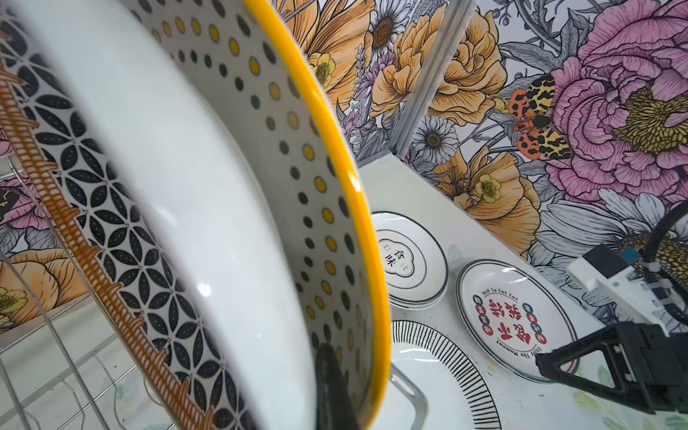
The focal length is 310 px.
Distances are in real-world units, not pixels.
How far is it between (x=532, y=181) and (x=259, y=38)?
2.568 ft

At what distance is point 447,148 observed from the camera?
2.699 ft

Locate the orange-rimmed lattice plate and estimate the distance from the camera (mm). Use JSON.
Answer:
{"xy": [112, 230], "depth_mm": 172}

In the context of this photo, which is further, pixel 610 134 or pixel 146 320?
pixel 610 134

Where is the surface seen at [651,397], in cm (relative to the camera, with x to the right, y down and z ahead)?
(25.7, 14.2, 31.8)

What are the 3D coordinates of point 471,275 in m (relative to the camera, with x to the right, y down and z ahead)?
(0.231, 0.101, 0.631)

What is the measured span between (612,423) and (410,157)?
605mm

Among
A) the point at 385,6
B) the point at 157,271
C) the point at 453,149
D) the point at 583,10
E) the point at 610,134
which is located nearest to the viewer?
the point at 157,271

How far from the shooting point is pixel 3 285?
0.35 meters

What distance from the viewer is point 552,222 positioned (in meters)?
0.73

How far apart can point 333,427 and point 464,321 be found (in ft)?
1.78

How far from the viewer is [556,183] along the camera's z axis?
0.69m

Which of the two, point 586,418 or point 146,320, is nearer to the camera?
point 146,320

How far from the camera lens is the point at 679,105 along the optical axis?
538mm

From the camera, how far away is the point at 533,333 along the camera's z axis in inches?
23.70

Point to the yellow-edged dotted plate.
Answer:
[304,149]

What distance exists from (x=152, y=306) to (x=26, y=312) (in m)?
0.40

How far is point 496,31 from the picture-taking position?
2.125 feet

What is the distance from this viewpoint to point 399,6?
1.786 feet
